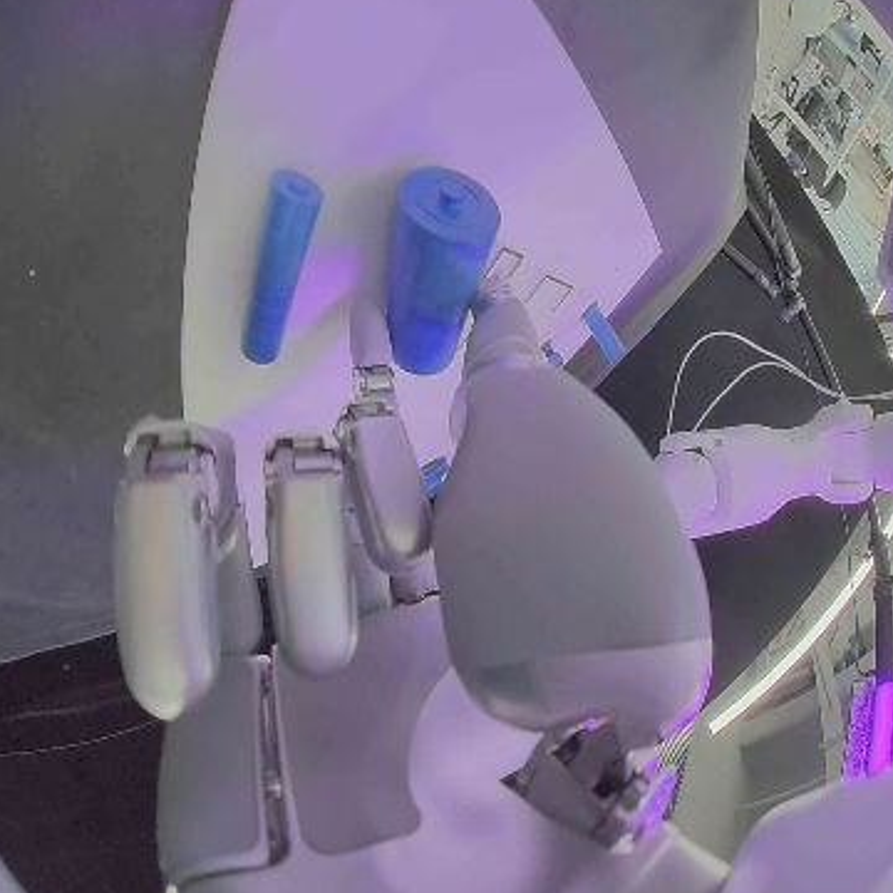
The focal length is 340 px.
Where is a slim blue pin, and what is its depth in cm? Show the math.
Pixel: (276, 264)
Edge pixels: (260, 364), (300, 174)
Apparent size = √((300 − 260)² + (364 − 174)²) = 194 px
Physical size ≈ 4.9 cm
Distance = focal length × physical size / apparent size = 340 × 4.9 / 194 = 8.6 cm
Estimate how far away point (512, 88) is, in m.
0.092
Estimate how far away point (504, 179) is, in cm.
12.3
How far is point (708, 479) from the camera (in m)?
0.329
